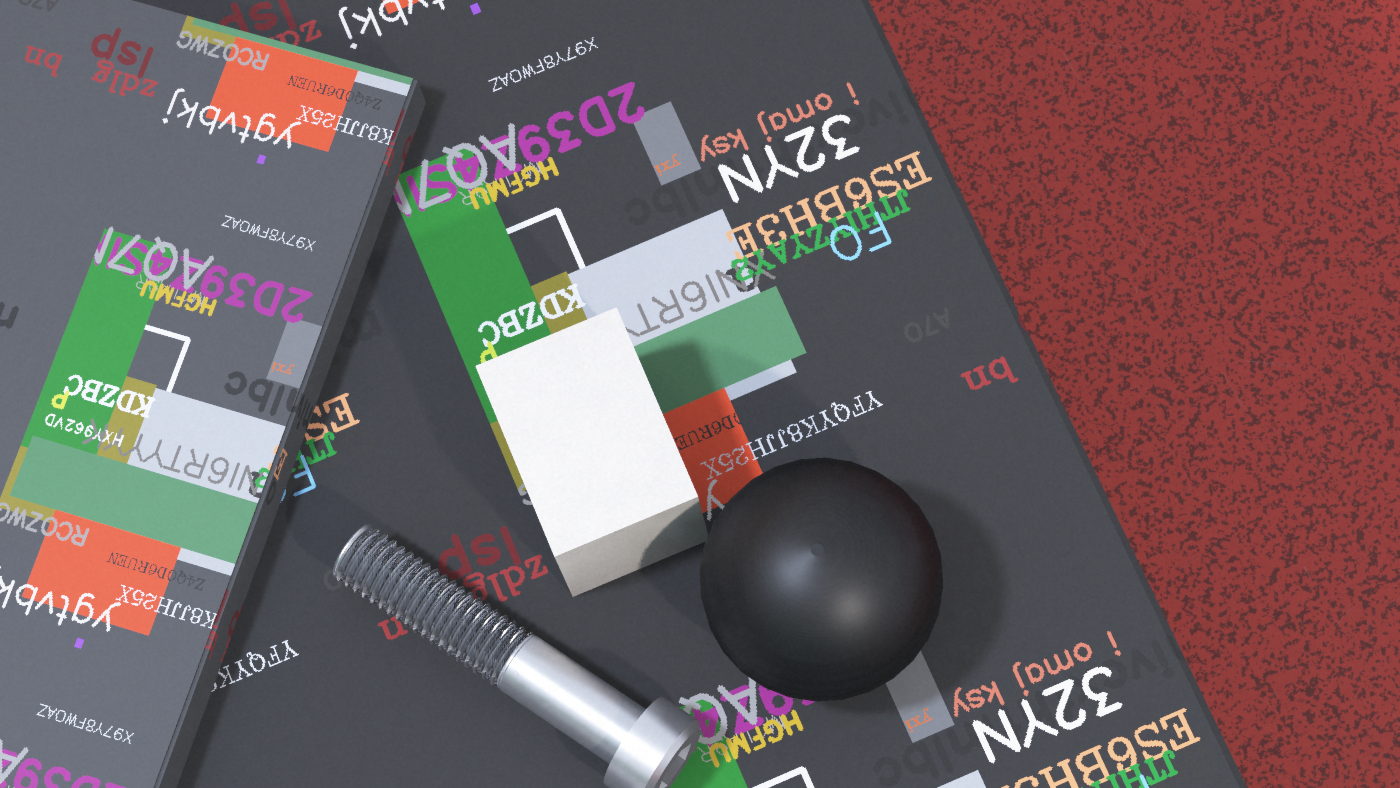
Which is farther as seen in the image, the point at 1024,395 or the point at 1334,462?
the point at 1334,462

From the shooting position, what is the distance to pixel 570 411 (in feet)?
2.539

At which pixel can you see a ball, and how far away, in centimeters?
[821, 579], 74.3 centimeters

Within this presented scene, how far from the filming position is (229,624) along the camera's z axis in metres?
0.801

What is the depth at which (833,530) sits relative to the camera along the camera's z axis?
0.746 meters

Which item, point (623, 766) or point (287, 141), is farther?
point (287, 141)

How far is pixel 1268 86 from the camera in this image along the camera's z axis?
5.164 feet

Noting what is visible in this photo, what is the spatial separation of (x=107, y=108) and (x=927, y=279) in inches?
8.28

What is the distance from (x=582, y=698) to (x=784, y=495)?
0.071m

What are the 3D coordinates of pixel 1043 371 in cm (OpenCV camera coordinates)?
(8.4, -0.6, 81.2)

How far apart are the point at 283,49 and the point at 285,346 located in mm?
79

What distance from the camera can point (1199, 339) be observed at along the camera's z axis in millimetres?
1540

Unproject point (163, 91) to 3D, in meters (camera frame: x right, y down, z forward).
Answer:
(-0.135, -0.076, 0.832)

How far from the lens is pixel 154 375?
0.810m

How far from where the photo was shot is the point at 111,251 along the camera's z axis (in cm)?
82.0

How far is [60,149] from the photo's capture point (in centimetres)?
82.9

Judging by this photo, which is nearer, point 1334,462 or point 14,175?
point 14,175

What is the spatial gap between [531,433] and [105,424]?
0.365 feet
